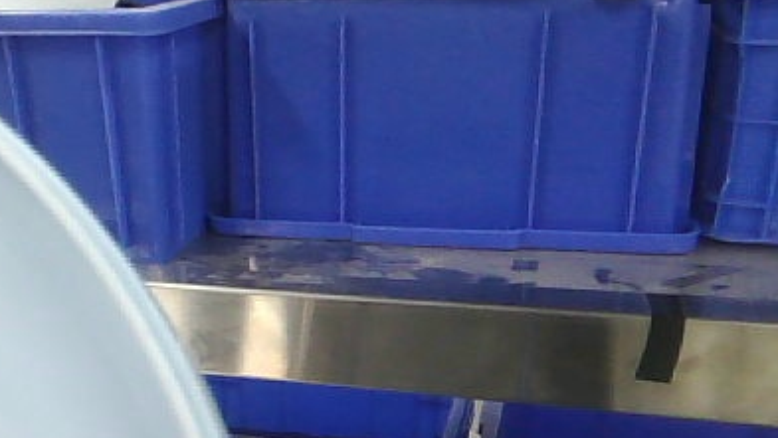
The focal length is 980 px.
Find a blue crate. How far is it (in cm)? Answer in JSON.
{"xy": [416, 117], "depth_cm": 71.0}
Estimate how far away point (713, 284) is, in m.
0.594
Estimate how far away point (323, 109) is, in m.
0.727
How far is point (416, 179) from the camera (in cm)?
72.7
